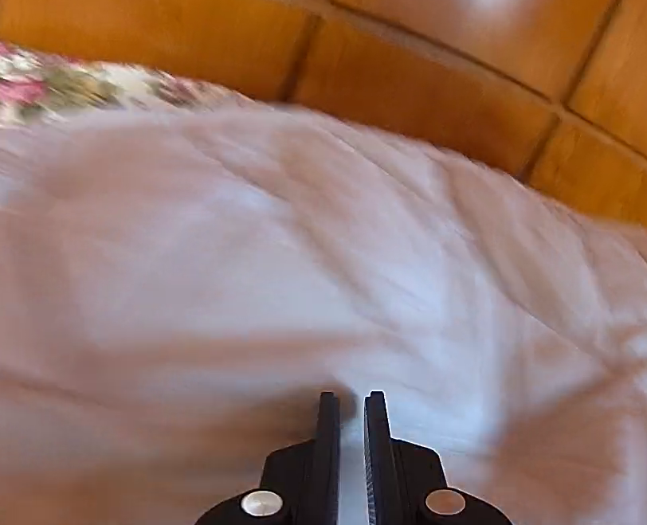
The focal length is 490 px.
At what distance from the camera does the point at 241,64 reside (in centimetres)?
55.4

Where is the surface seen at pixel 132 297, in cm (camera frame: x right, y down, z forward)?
(-6.4, 1.1, 15.7)

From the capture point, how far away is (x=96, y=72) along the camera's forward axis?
43.9cm

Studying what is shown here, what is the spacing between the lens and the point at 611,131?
2.293 feet

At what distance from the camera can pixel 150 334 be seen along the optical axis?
14.9 centimetres

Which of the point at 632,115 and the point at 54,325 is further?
the point at 632,115

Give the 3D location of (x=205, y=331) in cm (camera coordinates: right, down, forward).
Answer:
(-3.8, 2.2, 15.6)

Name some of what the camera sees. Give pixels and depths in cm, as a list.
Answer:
- white garment [206, 264]: 17.6 cm

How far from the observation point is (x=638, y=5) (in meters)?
0.569

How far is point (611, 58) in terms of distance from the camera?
620mm

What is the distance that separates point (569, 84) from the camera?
2.093 ft

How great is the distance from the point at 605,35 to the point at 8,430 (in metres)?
0.802

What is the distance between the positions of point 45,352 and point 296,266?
0.096 metres

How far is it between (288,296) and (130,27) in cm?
48.3

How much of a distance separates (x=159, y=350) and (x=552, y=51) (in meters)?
0.679

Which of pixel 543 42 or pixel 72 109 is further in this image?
pixel 543 42

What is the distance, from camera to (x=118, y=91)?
430 mm

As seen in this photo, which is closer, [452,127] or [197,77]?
[197,77]
